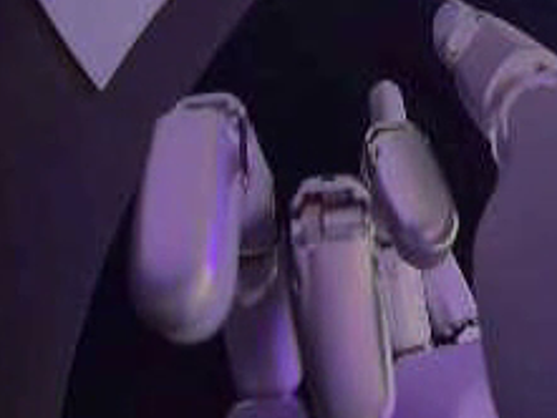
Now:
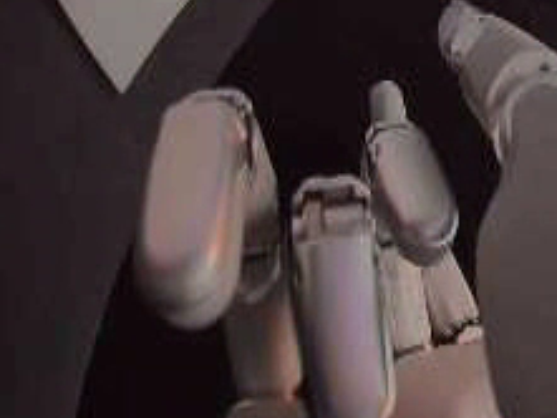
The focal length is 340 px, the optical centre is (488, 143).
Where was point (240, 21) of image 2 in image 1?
[223, 19]
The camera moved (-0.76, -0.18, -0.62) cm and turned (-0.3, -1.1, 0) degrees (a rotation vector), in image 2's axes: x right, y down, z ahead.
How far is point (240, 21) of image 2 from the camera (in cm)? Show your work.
Same point in image 1: (223, 19)
Lens distortion: too large to triangulate
Depth ≈ 23.7 cm
